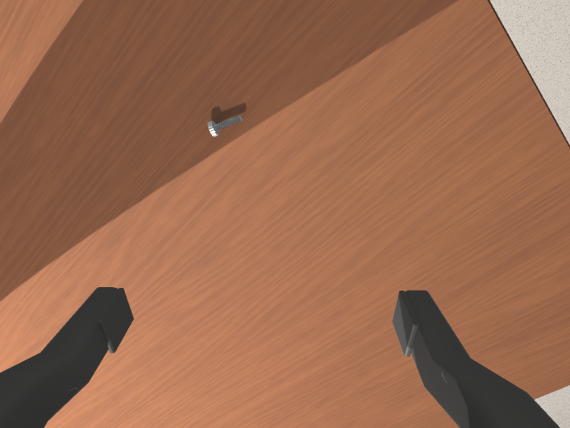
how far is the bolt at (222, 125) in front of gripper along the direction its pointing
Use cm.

16.5 cm

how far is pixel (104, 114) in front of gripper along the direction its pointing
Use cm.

17.4 cm

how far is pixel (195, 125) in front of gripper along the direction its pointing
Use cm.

17.3 cm

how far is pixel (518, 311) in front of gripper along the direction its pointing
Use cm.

16.9 cm

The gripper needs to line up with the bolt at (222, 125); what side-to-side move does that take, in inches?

1.7 in left

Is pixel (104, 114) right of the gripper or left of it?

left

